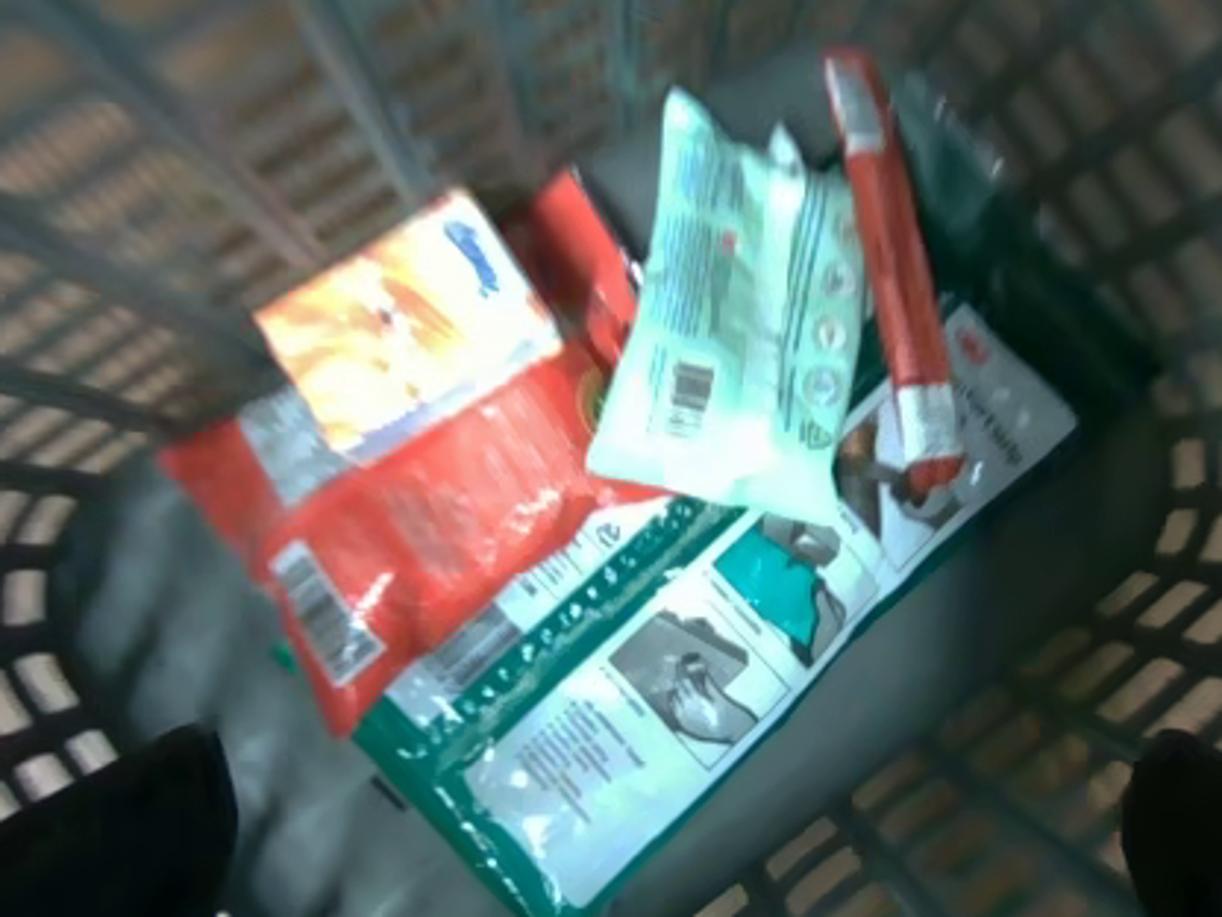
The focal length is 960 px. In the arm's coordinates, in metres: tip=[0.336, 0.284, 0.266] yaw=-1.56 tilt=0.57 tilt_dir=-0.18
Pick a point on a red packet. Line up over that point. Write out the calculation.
Red packet: pixel (856, 92)
Spot straight below the gripper: (585, 611)
Error right in the picture ≈ 0.091 m
Error up in the picture ≈ 0.180 m
Picture right, in the arm's axes = (cos(yaw), sin(yaw)) = (cos(-1.56), sin(-1.56)) = (0.011, -1.000)
Picture up, in the arm's axes = (-sin(yaw), cos(yaw)) = (1.000, 0.011)
Move = error right × picture right + error up × picture up = 0.091 × (0.011, -1.000) + 0.180 × (1.000, 0.011) = (0.181, -0.089) m
Goal = tip + move = (0.336, 0.284) + (0.181, -0.089) = (0.517, 0.195) m
Distance to move = √(0.181² + (-0.089)²) = 0.202 m
Lined up already (within 0.02 m)? 0.202 ≥ 0.02, so no
